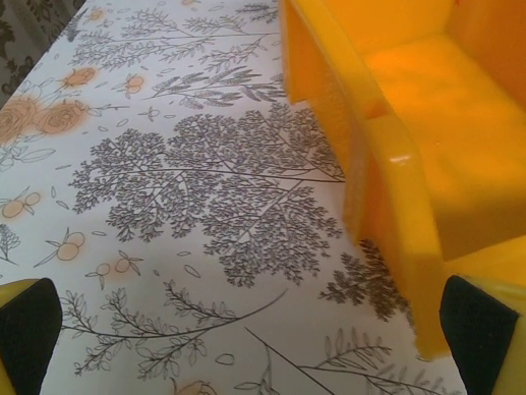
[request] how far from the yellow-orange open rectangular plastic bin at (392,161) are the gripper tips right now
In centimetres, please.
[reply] Approximately 5.0 cm.
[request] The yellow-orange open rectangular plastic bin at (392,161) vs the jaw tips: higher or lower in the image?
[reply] Higher.
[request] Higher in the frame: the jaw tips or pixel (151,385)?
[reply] The jaw tips.
